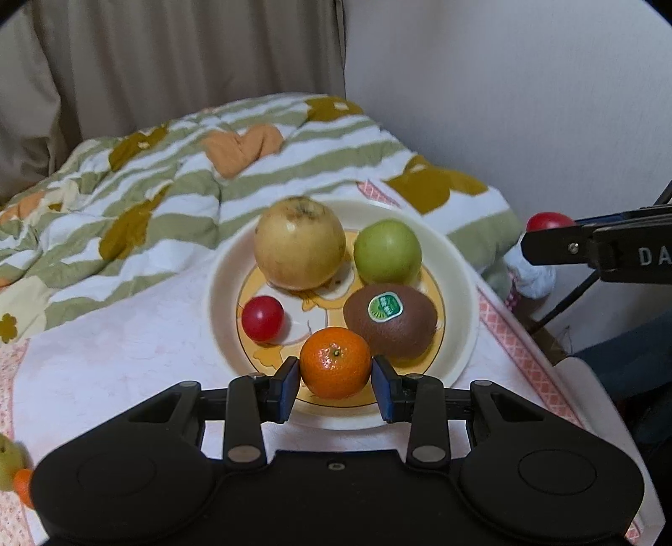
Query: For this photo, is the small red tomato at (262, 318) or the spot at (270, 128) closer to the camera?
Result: the small red tomato at (262, 318)
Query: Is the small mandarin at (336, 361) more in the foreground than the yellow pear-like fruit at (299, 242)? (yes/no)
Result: yes
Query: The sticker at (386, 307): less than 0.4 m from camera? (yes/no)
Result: yes
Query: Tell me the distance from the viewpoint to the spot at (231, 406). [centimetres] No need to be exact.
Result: roughly 8 cm
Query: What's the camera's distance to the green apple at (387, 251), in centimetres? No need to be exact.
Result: roughly 22 cm
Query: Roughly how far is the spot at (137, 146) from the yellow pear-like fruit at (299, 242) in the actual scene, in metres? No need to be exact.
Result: roughly 0.96 m
